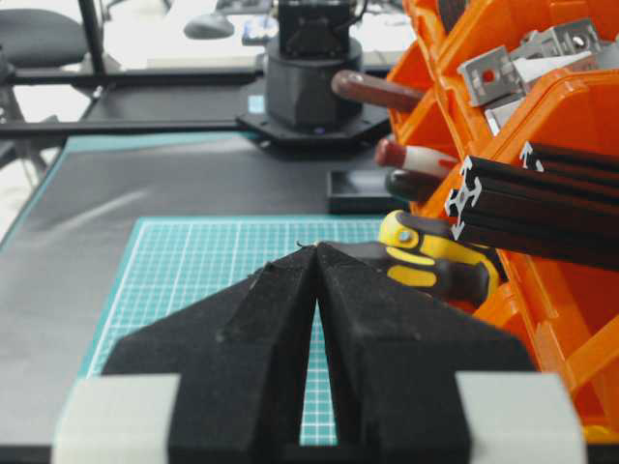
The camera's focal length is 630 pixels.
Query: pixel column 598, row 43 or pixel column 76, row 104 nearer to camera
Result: pixel column 598, row 43
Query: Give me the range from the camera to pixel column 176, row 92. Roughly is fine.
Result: 940 millimetres
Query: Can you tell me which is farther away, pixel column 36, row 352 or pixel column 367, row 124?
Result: pixel column 367, row 124
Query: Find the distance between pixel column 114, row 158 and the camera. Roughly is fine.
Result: 721 millimetres
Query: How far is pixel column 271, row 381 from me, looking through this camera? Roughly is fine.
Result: 81 millimetres
